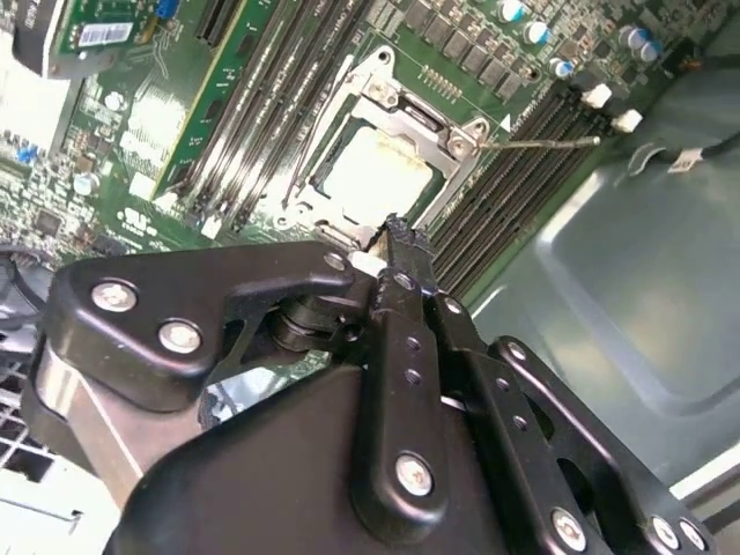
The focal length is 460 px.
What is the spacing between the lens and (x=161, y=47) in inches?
7.76

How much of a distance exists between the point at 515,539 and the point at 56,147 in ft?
0.806

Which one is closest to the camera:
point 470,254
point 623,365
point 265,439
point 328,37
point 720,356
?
point 265,439

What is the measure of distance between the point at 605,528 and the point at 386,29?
0.634 ft

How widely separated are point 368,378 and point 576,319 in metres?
0.148

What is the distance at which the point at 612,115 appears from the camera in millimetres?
202

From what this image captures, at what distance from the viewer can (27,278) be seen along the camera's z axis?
26.0cm

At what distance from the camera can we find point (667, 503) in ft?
0.287

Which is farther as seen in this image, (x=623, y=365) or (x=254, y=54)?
(x=254, y=54)

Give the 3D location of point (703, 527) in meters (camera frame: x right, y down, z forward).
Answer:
(0.064, 0.048, 0.087)

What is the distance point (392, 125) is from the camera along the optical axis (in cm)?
21.1

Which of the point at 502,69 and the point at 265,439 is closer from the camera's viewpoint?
the point at 265,439

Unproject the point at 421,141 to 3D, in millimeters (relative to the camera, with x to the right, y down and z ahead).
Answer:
(25, -63, 215)

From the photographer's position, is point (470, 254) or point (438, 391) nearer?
point (438, 391)

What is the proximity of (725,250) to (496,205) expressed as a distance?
4.01 inches

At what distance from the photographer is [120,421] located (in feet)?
0.206

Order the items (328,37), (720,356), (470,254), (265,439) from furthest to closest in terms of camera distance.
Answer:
(470,254) → (328,37) → (720,356) → (265,439)

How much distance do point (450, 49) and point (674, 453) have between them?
6.72 inches

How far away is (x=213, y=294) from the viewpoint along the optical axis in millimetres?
81

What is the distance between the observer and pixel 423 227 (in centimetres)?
24.4

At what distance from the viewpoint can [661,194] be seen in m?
0.193

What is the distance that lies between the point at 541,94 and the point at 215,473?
21.4cm

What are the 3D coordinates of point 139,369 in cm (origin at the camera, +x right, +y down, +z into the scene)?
(-3.2, 1.3, 6.3)
